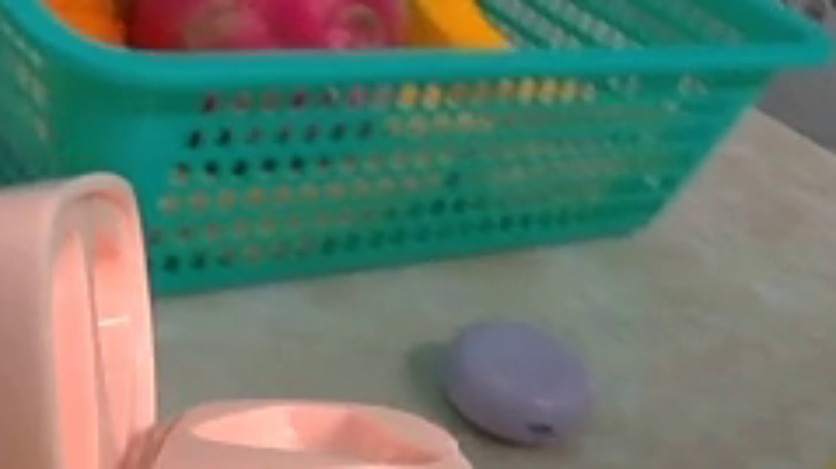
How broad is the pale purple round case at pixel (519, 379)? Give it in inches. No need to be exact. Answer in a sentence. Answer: The physical width of the pale purple round case at pixel (519, 379) comes out to 2 in.
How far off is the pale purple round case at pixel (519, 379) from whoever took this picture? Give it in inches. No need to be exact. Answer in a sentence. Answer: The pale purple round case at pixel (519, 379) sits 17 in from the camera.
